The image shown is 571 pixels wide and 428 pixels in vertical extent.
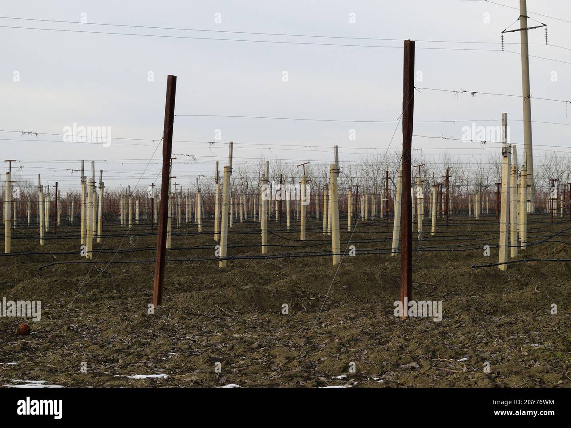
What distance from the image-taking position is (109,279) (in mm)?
11009

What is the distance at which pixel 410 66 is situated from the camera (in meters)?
7.49

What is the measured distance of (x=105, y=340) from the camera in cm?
700

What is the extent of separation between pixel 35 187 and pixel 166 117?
62.5 meters

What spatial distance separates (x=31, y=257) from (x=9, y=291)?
446 centimetres

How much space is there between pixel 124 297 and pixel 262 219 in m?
5.39

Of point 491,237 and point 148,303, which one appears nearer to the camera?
point 148,303

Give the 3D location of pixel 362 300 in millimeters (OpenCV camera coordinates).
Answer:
(1400, 1575, 9648)

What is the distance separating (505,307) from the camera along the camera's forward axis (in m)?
8.35

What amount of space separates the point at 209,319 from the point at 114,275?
4.30 m

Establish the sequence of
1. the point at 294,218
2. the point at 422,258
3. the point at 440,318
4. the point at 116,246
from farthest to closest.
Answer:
the point at 294,218, the point at 116,246, the point at 422,258, the point at 440,318

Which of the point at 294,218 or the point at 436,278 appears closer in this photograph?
the point at 436,278

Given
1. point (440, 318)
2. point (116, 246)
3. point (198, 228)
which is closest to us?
point (440, 318)

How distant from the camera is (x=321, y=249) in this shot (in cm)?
1566

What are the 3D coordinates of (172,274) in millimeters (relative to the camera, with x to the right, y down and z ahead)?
(-2564, 1374, 12017)

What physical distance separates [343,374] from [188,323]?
10.4 ft

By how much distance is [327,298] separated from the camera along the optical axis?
9734 mm

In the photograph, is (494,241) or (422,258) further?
(494,241)

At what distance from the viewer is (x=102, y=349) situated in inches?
256

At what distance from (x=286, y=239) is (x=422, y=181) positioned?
506cm

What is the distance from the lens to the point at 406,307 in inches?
301

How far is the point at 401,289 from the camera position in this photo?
7663 mm

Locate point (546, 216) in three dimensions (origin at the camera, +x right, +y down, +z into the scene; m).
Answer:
(16.06, 0.12, 32.71)
